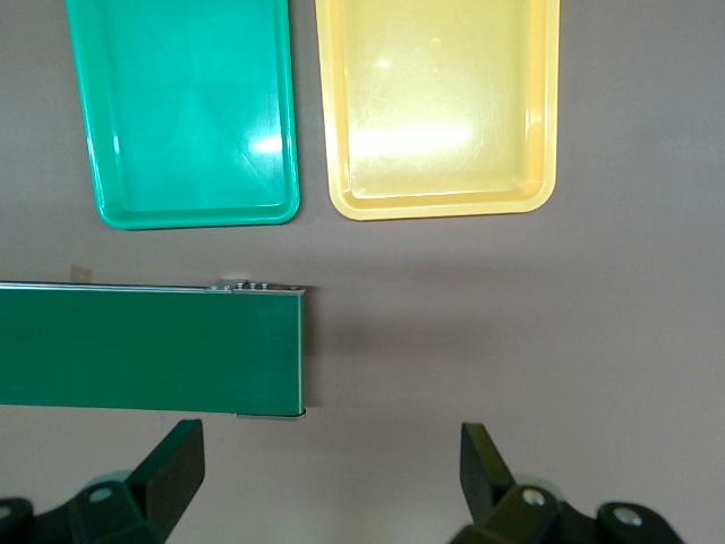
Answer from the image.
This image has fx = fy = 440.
Estimate the distance from the camera to the spot at pixel column 685, row 245. In cm, please. Answer: 54
how far away is the spot at pixel column 338, row 44 from the camera in this shot
In cm, please. Answer: 51
How far from the camera would you say the spot at pixel column 544, row 467 is in cm? Answer: 60
What distance is the spot at pixel column 245, row 222 from the camera at in cm? Answer: 54
Could you estimate how far the spot at pixel column 193, row 48 is from the camera in cm? Answer: 52
